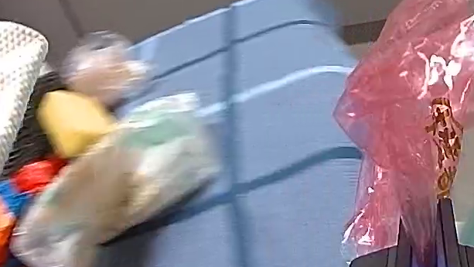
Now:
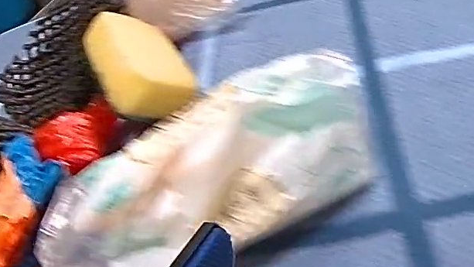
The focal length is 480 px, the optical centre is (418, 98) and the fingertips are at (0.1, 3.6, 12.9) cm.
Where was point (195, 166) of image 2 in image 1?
[97, 174]
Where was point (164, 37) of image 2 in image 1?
[95, 104]
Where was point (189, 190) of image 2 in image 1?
[96, 191]
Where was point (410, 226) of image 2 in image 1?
[233, 199]
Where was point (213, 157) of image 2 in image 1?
[108, 167]
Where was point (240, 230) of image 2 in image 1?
[129, 211]
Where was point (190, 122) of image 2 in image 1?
[96, 149]
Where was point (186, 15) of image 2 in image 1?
[112, 87]
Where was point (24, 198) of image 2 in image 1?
[7, 214]
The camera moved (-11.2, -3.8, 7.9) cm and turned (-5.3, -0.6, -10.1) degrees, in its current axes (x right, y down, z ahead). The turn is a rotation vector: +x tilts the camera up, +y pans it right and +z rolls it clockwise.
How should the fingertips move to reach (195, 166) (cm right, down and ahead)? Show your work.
Same point in image 1: (97, 174)
Lens distortion: too large to triangulate
Estimated depth ≈ 16.9 cm
Right of the camera ≈ -8.6 cm
Down from the camera ≈ 2.6 cm
From the fingertips = (right, down, depth) - fingertips = (-8.6, 2.6, 16.9) - (0.1, 3.6, 12.9) = (-8.7, -1.0, 4.0) cm
If I closed now, would that point be between the fingertips? no
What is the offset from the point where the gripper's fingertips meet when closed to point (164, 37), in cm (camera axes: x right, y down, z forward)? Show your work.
Same point in image 1: (95, 104)
Lens distortion: too large to triangulate
Estimated depth ≈ 27.1 cm
Right of the camera ≈ -16.1 cm
Down from the camera ≈ -3.8 cm
From the fingertips = (right, down, depth) - fingertips = (-16.1, -3.8, 27.1) - (0.1, 3.6, 12.9) = (-16.2, -7.4, 14.2) cm
If I closed now, would that point be between the fingertips? no
